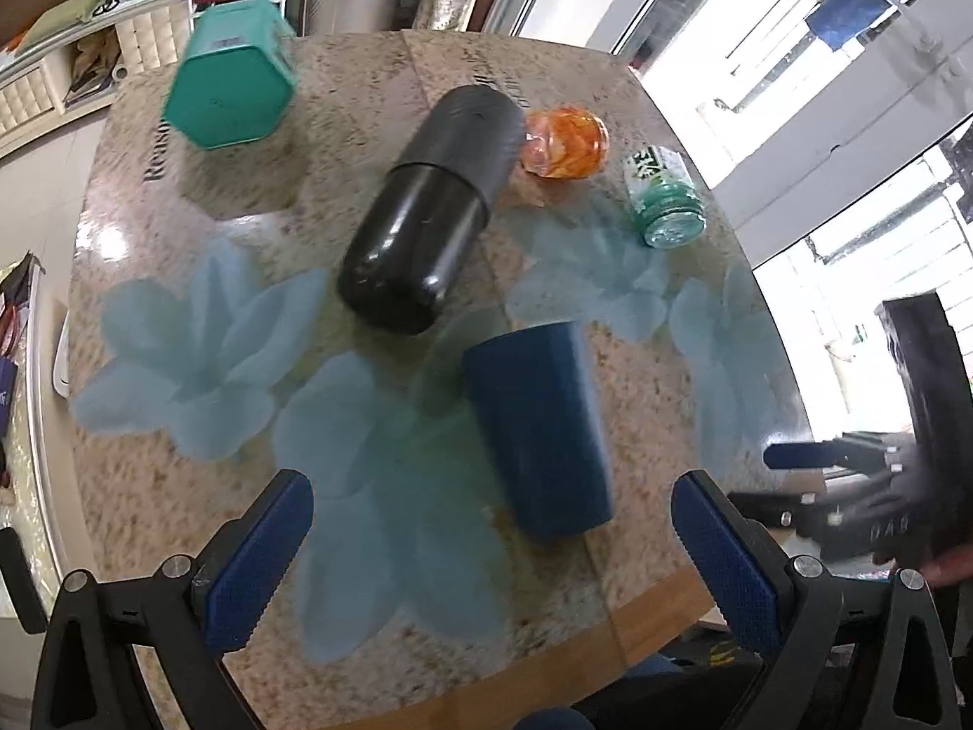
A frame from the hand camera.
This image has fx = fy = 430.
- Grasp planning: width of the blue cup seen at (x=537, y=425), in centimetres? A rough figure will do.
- That'd be about 7 cm.
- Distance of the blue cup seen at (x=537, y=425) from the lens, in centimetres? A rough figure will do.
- It's roughly 23 cm from the lens.
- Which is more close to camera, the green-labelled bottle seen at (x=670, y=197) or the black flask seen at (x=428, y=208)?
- Pretty sure it's the black flask.
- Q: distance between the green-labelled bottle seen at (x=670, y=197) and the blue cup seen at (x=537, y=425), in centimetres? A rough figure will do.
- roughly 24 cm
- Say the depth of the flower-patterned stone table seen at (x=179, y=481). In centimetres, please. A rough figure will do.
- Close to 20 cm.
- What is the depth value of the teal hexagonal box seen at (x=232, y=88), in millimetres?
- 225 mm from the camera.
